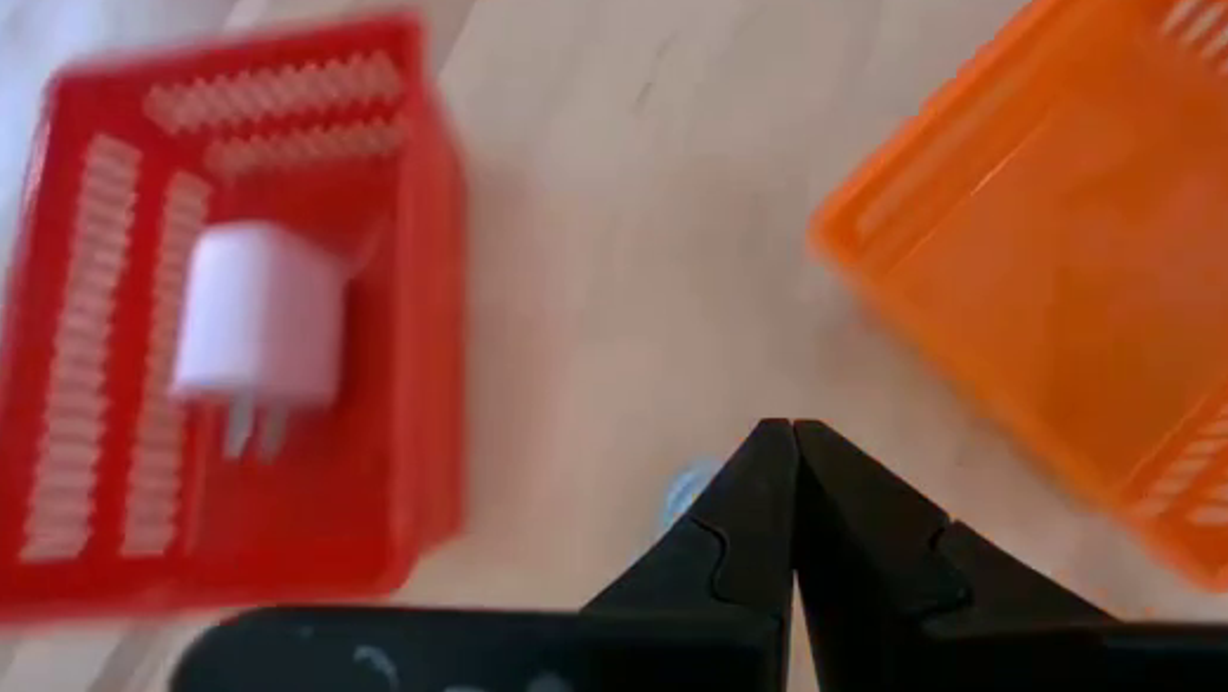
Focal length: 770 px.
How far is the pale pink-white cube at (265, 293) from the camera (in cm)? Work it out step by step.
Physical size: about 5.0 cm
Opposite edges: (253, 407), (273, 223)
Apparent size = sqrt((273 - 253)^2 + (407 - 223)^2) = 185 px
Distance from the camera = focal length * physical size / apparent size = 770 * 5.0 / 185 = 20.8 cm
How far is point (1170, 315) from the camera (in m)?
0.214
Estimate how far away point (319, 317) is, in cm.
22.0
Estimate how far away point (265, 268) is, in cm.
20.5
